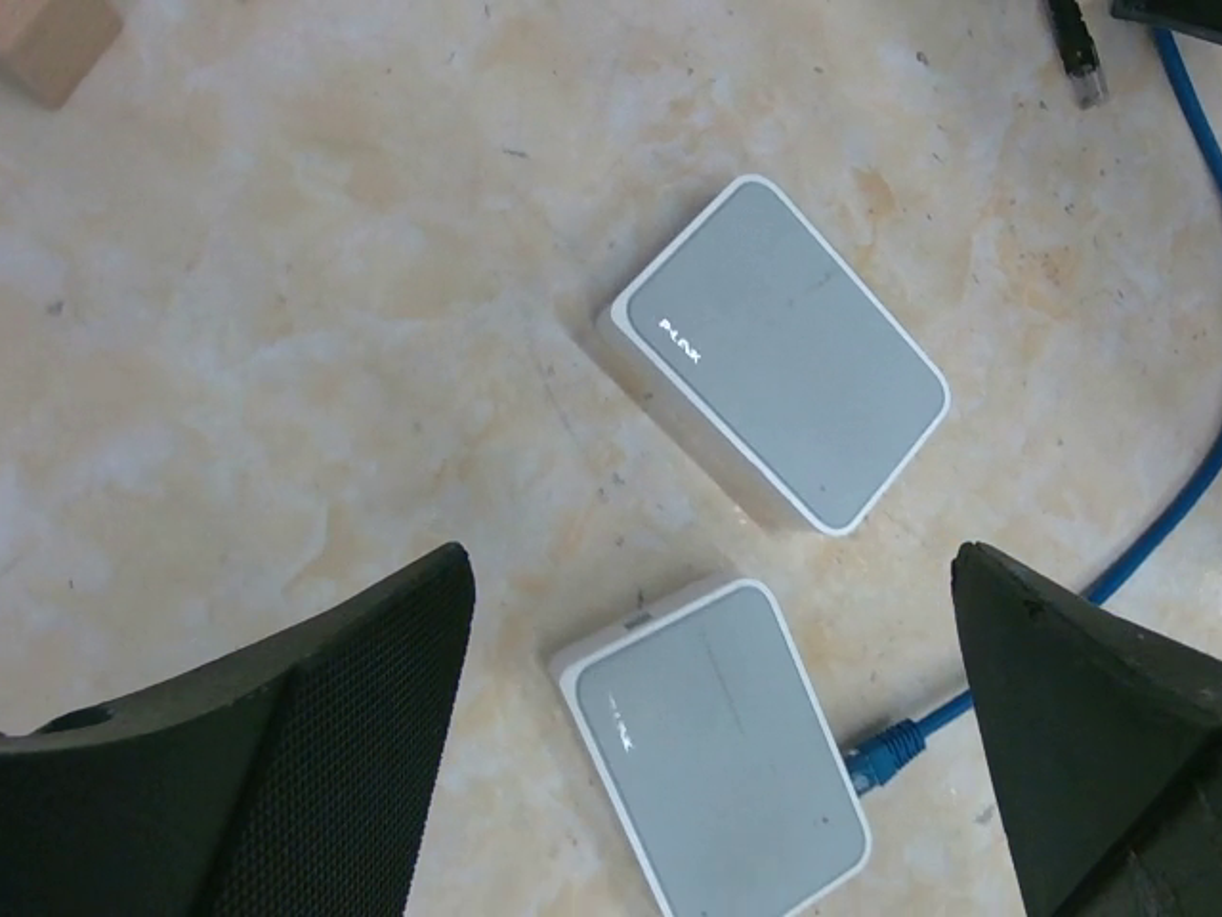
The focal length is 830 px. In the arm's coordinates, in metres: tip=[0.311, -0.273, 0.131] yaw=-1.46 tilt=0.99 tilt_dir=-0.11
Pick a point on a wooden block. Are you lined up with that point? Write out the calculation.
Wooden block: pixel (41, 39)
Spot straight below the gripper: (594, 550)
Error right in the image ≈ -0.140 m
Error up in the image ≈ 0.121 m
Image right, in the arm's axes = (cos(yaw), sin(yaw)) = (cos(-1.46), sin(-1.46)) = (0.111, -0.994)
Image up, in the arm's axes = (-sin(yaw), cos(yaw)) = (0.994, 0.111)
Move = error right × image right + error up × image up = -0.140 × (0.111, -0.994) + 0.121 × (0.994, 0.111) = (0.105, 0.153) m
Goal = tip + move = (0.311, -0.273) + (0.105, 0.153) = (0.416, -0.120) m
Distance to move = √(0.105² + 0.153²) = 0.186 m
Lined up (within 0.02 m)? 0.186 ≥ 0.02, so no
